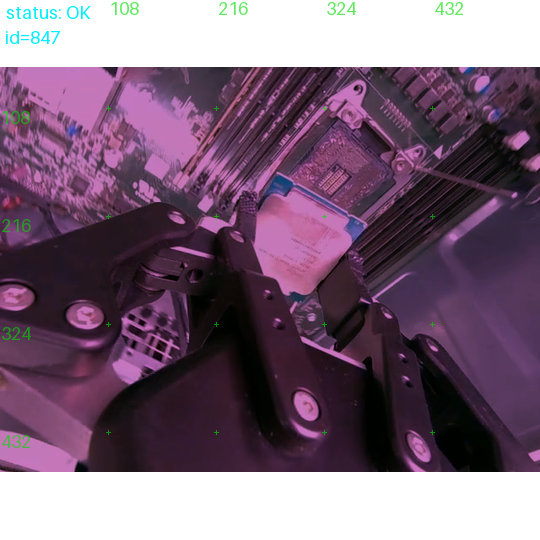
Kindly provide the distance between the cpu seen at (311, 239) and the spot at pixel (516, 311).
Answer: Approx. 122 mm
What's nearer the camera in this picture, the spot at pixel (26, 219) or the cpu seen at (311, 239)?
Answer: The cpu seen at (311, 239)
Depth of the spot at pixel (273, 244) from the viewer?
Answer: Approx. 143 mm
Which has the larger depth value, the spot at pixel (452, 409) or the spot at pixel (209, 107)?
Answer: The spot at pixel (209, 107)
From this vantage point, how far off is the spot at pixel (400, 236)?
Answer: Approx. 241 mm
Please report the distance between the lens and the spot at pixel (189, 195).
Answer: Approx. 211 mm
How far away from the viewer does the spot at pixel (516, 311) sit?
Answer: Approx. 174 mm
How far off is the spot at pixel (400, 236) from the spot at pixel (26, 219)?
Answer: Approx. 273 mm
